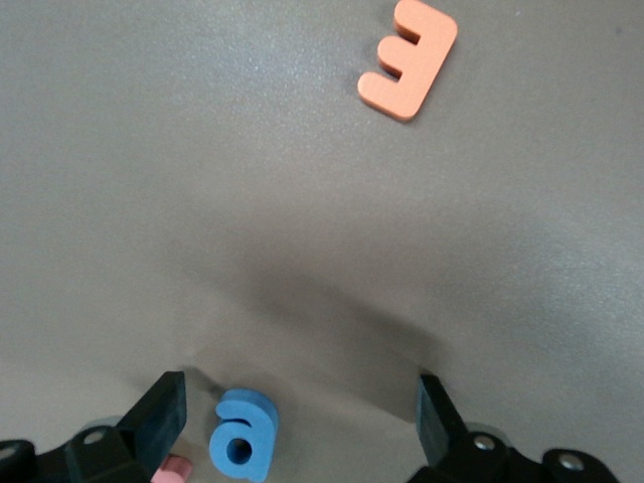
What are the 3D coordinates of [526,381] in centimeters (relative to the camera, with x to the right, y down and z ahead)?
(7.2, 4.9, 13.9)

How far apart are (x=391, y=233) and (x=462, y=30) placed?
0.068 m

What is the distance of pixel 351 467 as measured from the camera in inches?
5.93

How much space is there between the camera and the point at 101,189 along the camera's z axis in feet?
0.463

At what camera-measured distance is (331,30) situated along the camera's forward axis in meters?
0.125

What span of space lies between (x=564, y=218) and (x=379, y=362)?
0.080 meters

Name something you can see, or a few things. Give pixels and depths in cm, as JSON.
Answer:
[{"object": "blue rounded letter", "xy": [243, 448], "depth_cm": 15.3}]

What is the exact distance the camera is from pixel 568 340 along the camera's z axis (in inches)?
5.32

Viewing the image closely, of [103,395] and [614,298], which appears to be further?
[103,395]

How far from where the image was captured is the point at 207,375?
0.150m

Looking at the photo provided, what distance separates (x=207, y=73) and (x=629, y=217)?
0.148m

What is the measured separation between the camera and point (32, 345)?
154 mm

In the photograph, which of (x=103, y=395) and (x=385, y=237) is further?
(x=103, y=395)

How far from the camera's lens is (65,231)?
0.476 feet

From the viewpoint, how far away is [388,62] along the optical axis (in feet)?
0.389

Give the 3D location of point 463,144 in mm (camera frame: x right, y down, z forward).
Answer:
(45, -33, 128)
